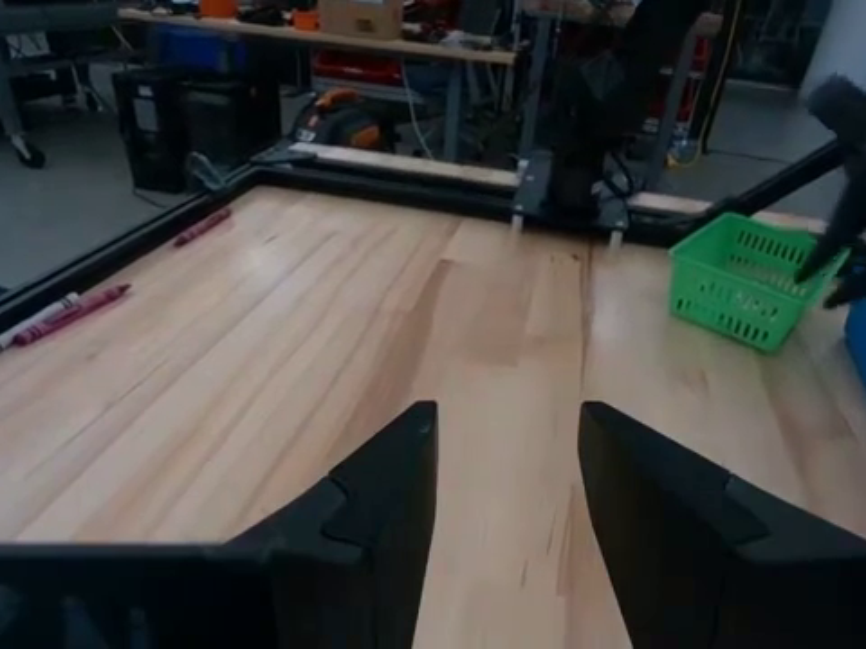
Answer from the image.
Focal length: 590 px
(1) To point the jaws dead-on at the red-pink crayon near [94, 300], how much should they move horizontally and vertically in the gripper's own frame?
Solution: 291 millimeters left and 73 millimeters down
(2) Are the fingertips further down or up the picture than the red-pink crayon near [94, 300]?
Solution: down
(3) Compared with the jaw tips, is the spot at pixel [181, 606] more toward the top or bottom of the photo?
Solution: bottom
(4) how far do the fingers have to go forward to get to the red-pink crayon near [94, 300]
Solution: 322 millimeters
